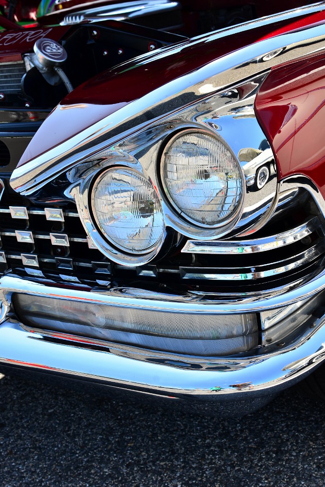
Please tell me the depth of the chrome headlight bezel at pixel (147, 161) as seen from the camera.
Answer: 112.9 cm
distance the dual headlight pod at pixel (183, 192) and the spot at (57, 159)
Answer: 19.3 cm
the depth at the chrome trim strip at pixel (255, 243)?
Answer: 113.2 cm
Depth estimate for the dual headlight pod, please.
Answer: 112.3 cm
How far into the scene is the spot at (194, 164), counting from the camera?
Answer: 110.7 cm
